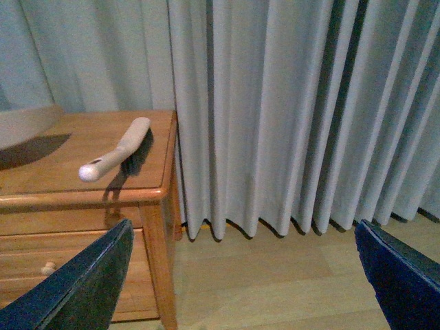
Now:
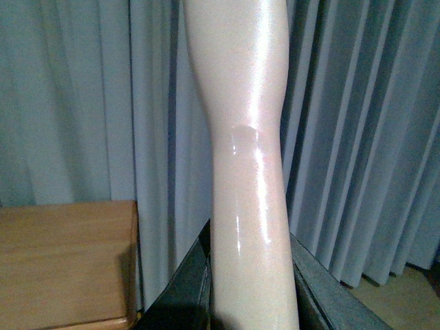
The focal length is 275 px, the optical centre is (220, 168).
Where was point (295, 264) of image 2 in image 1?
on the gripper
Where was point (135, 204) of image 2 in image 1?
[175, 113]
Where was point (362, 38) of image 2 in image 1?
out of view
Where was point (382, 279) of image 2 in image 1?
out of view
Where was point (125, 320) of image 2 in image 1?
[157, 191]
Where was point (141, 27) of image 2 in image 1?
out of view
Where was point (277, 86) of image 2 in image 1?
out of view
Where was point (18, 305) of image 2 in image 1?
[68, 175]
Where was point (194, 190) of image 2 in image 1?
[234, 98]
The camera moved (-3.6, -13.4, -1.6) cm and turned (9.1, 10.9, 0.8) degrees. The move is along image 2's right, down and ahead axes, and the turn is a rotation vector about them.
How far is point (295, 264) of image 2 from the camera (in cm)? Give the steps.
Match in image 1: it moves with the camera, so can't triangulate
Depth ~ 7.5 cm
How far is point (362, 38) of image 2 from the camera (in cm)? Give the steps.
Match in image 1: out of view, so can't triangulate
Depth ~ 78.9 cm
